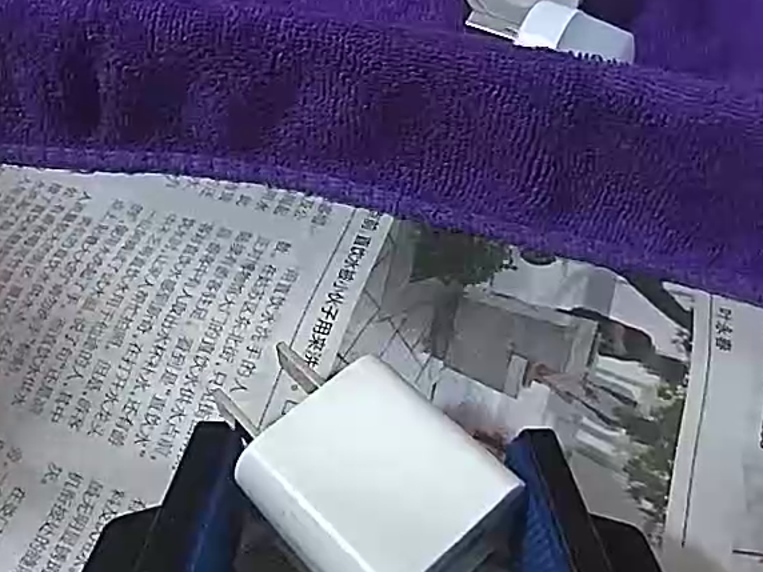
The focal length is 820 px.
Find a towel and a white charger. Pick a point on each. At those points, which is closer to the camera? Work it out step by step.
Towel: pixel (199, 2), depth ~ 14.0 cm
White charger: pixel (384, 502), depth ~ 10.0 cm
Compare the depths: 10.0 < 14.0
Closer: white charger
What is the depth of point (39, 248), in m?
0.152
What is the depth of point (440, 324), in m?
0.144
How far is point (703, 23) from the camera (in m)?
0.197
